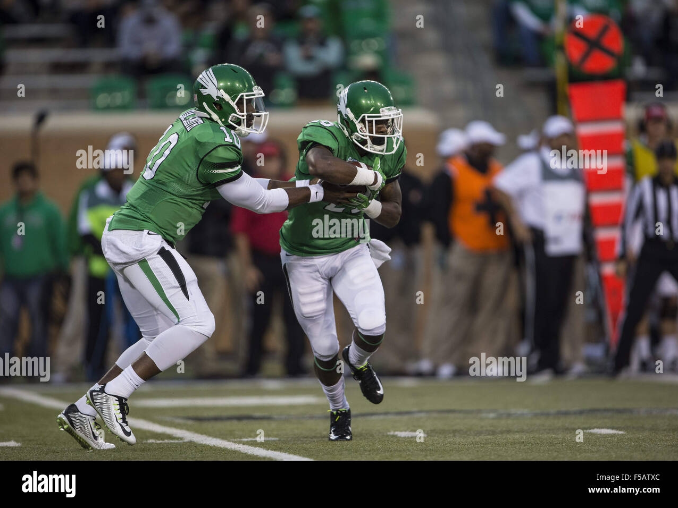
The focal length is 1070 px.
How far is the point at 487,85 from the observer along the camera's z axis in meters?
13.6

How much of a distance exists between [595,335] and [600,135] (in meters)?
2.29

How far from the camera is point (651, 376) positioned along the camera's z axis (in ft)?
31.2

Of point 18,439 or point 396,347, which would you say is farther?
point 396,347

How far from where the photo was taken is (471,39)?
14153 mm

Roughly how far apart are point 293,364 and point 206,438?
157 inches

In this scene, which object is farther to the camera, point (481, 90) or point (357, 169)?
point (481, 90)

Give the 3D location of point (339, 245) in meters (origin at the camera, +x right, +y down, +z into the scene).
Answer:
(0.00, -0.05, 5.94)

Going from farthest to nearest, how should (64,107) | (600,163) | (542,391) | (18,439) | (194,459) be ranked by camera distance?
1. (64,107)
2. (600,163)
3. (542,391)
4. (18,439)
5. (194,459)

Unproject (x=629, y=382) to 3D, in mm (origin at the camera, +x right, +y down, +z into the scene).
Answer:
(2442, 1080, 8996)

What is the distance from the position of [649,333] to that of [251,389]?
418 centimetres

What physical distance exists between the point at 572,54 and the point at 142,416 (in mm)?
5710

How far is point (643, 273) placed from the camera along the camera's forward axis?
898cm

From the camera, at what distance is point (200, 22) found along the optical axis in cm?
1526

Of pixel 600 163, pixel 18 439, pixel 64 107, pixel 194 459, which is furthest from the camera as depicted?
pixel 64 107

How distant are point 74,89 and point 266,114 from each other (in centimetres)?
893

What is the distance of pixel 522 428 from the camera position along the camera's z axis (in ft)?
20.0

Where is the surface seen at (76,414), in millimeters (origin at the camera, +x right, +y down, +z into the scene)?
(-1310, 804, 5350)

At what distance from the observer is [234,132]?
553 centimetres

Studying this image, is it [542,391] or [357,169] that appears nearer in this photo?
[357,169]

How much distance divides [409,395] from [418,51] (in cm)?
740

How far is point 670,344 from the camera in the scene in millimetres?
9963

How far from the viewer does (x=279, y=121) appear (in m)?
12.4
